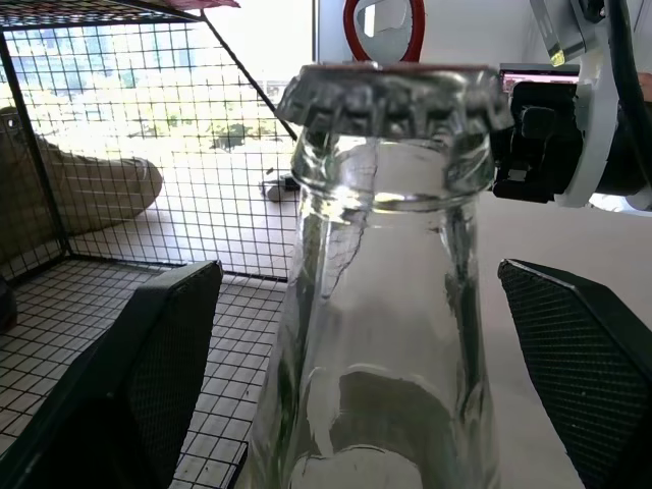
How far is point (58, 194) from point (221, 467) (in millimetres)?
337

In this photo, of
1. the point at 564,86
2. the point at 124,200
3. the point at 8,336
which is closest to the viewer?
the point at 564,86

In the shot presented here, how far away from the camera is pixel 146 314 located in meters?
0.066

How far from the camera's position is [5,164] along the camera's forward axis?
34.1 cm

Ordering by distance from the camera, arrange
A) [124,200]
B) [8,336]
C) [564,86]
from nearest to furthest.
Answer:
[564,86]
[8,336]
[124,200]

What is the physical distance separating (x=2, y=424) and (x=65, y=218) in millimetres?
251

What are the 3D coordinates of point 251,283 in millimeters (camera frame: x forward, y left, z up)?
(343, 64, -34)

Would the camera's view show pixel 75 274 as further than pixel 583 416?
Yes

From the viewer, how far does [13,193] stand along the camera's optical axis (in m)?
0.350

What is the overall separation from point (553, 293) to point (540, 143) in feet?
0.383

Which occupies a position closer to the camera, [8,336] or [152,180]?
[8,336]

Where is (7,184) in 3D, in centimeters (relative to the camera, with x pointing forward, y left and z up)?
(34.5, 27.7, 5.1)

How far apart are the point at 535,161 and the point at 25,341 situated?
0.330 m

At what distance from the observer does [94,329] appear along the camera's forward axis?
0.287m

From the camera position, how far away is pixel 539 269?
0.089 meters

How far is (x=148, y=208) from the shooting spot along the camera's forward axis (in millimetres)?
516

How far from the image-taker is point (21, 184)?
355 millimetres

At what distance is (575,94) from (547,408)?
0.142 meters

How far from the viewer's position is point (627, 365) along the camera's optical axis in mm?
61

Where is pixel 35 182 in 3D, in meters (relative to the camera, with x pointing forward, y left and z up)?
(0.366, 0.268, 0.056)

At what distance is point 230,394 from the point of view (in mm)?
228

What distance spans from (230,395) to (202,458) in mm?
41

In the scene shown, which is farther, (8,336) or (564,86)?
(8,336)
